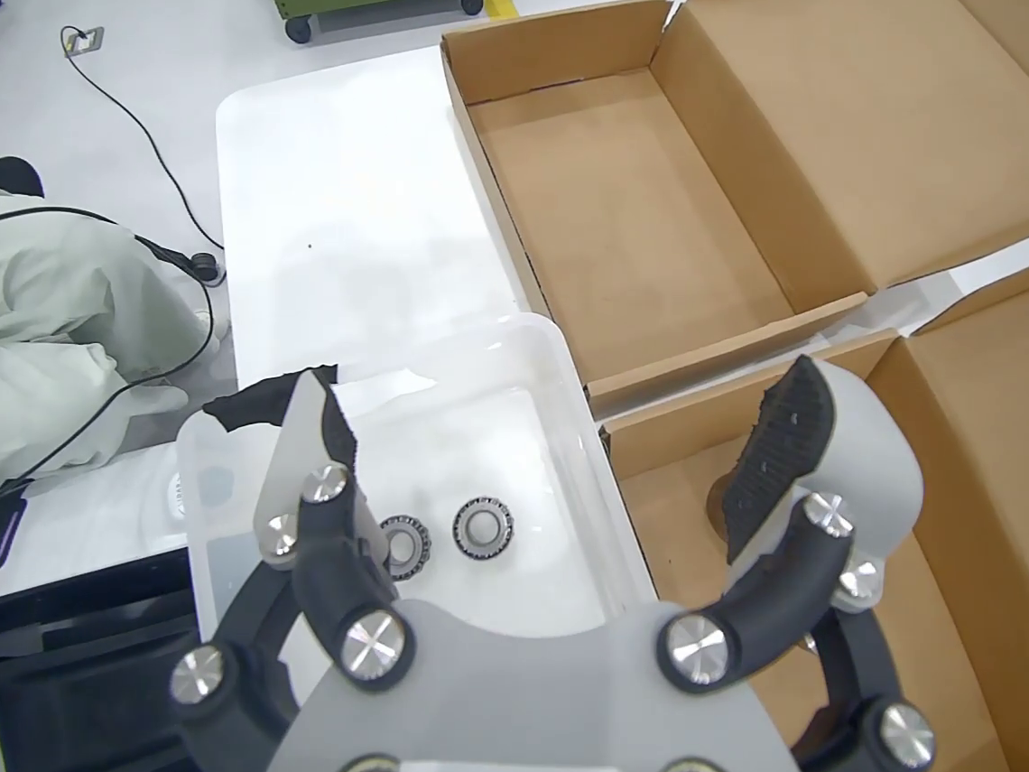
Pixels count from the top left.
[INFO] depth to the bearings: 27.5 centimeters
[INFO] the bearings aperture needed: 3.7 centimeters
